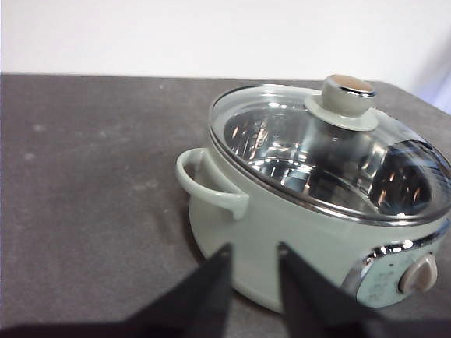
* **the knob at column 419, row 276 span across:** 3.5 cm
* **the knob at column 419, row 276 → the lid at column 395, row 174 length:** 13.9 cm
